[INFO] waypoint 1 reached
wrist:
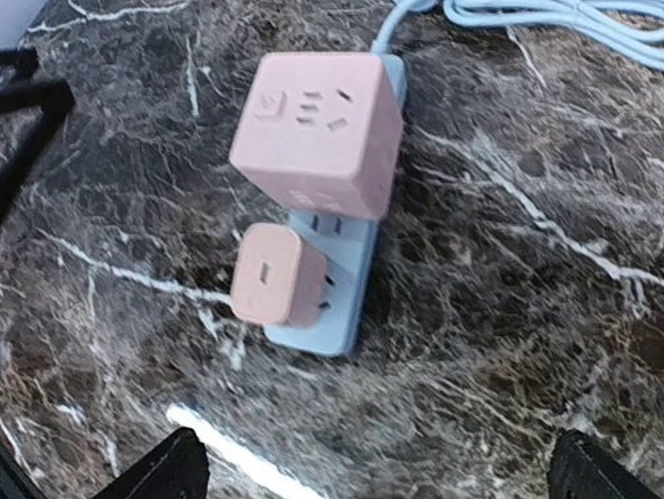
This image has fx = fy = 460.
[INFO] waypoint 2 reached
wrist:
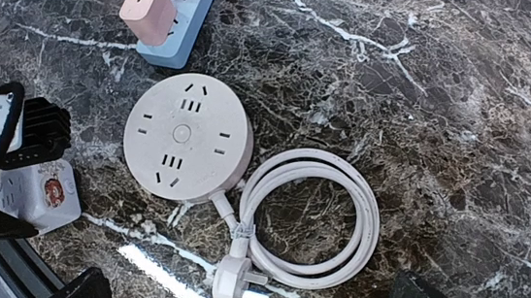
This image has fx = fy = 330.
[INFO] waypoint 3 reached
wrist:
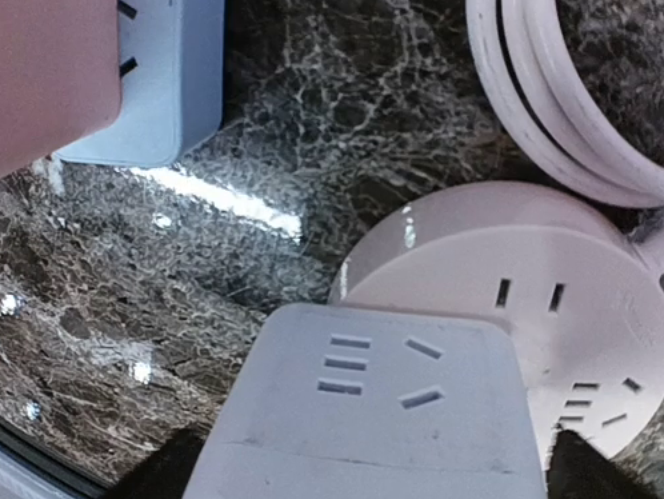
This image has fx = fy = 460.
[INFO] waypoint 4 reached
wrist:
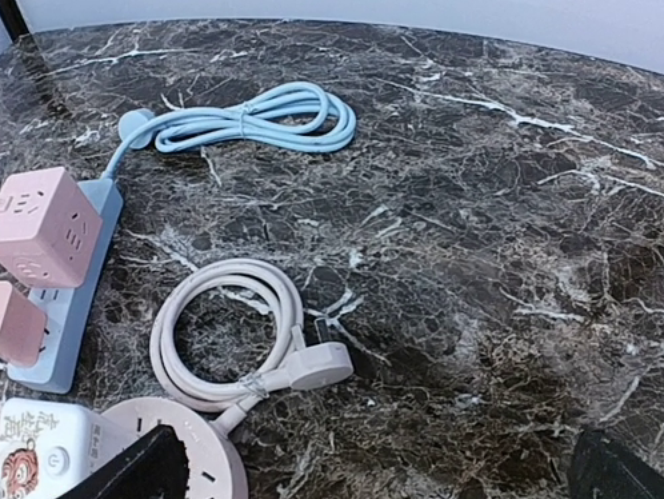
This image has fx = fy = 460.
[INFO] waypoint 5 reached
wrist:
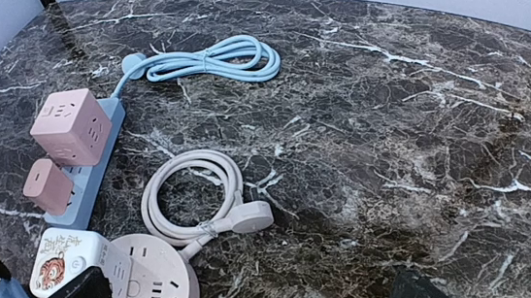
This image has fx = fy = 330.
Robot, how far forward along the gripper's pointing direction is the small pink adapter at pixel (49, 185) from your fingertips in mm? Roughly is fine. 158
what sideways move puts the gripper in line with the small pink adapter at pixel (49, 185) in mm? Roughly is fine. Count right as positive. -193
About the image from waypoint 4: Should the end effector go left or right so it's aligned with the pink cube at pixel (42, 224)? left
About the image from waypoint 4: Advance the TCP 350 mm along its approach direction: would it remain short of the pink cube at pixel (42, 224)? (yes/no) No
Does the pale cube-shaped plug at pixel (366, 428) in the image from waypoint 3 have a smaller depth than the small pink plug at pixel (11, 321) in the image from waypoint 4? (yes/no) Yes
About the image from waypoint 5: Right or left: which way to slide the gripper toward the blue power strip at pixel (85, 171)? left
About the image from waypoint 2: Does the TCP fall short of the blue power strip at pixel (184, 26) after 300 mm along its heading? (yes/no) No
